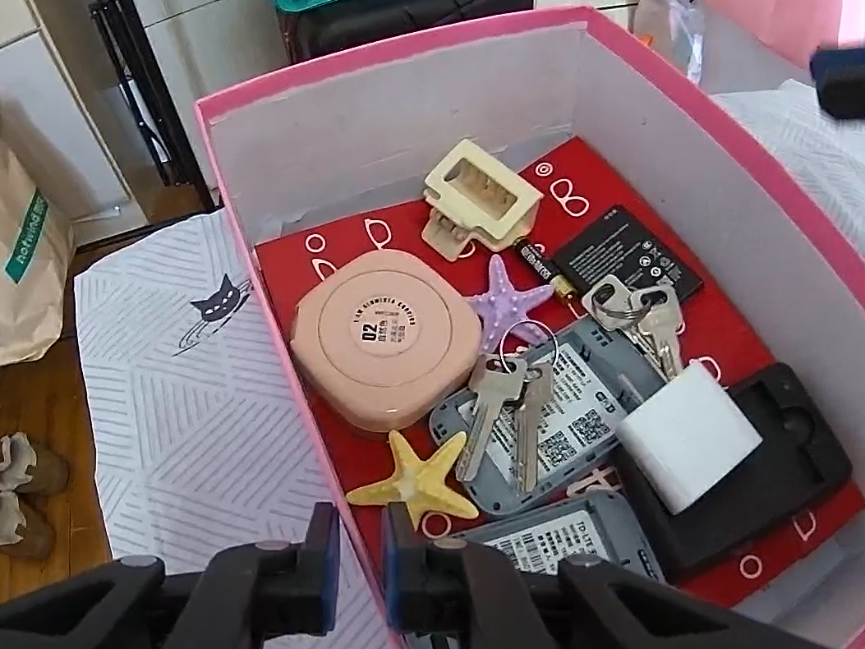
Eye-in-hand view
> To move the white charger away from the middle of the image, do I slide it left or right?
right
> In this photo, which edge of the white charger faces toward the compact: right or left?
left
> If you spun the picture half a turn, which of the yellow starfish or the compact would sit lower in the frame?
the compact
